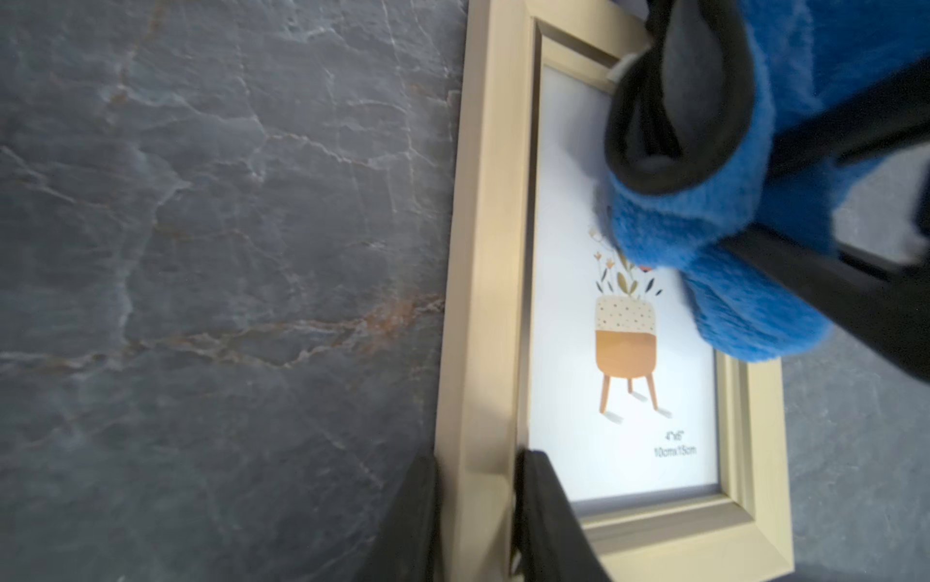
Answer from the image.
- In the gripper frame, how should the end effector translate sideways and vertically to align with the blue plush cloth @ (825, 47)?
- right: 0.085 m; up: 0.101 m
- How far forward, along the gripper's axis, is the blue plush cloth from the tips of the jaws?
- approximately 0.030 m
